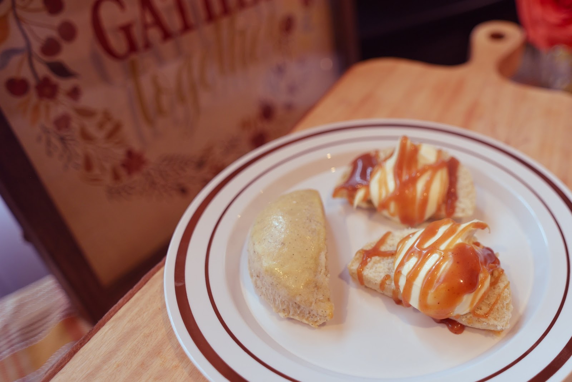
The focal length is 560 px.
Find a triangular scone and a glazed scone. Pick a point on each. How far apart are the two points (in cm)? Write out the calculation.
Triangular scone: at (385, 285), depth: about 31.0 cm
Glazed scone: at (468, 308), depth: about 29.0 cm
Gap in the image plane: about 4.0 cm
Depth gap = 31.0 - 29.0 = 2.0 cm
Distance = sqrt(gap in the image plane^2 + depth gap^2) = sqrt(4.0^2 + 2.0^2) = 4.5 cm
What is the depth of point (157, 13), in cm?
44.9
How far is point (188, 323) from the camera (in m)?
0.287
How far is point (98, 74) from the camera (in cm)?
43.1
